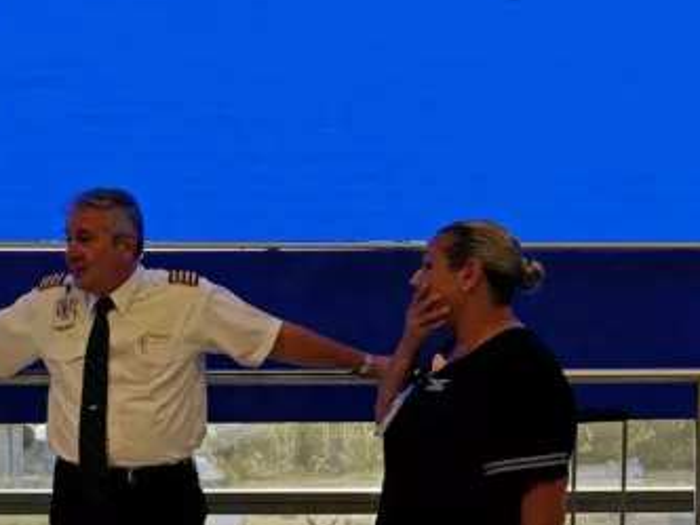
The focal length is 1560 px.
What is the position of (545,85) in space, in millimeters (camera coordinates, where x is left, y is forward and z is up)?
(-519, 4278, 471)

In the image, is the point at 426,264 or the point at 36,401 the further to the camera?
the point at 36,401

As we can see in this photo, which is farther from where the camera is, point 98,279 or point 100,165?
point 100,165

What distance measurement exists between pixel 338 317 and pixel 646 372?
84cm

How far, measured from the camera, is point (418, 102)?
4246mm

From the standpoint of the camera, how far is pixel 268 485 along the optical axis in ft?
15.7

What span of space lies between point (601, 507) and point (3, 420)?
173cm

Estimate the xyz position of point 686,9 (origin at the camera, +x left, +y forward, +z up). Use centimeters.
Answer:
(-90, 431, 67)

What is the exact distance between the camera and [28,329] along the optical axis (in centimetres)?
356

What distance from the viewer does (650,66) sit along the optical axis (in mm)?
4302

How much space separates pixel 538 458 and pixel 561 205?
1.60m

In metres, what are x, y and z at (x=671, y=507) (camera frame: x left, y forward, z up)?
(-1.00, 4.86, -0.76)

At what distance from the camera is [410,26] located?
4.26m

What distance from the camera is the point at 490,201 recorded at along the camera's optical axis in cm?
425

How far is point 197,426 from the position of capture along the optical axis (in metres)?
3.50

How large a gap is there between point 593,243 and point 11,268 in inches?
61.5

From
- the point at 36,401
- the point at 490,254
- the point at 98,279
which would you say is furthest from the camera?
the point at 36,401

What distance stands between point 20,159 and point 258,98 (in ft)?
2.15

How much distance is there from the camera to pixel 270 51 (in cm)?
423

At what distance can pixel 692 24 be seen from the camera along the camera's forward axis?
4.31 metres

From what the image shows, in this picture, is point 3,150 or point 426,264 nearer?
point 426,264

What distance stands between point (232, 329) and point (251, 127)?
89 cm

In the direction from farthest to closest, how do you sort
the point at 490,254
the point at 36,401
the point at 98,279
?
the point at 36,401, the point at 98,279, the point at 490,254
